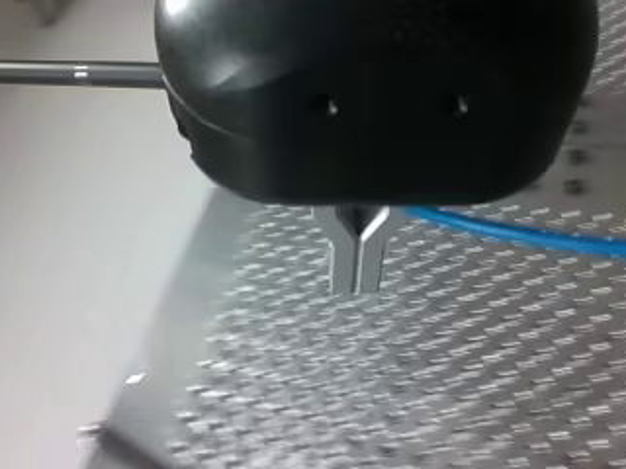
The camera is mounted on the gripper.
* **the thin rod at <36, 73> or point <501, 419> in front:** point <501, 419>
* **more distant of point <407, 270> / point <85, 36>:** point <85, 36>
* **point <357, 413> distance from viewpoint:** 37 cm
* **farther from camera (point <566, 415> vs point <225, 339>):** point <225, 339>
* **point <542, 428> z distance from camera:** 34 cm
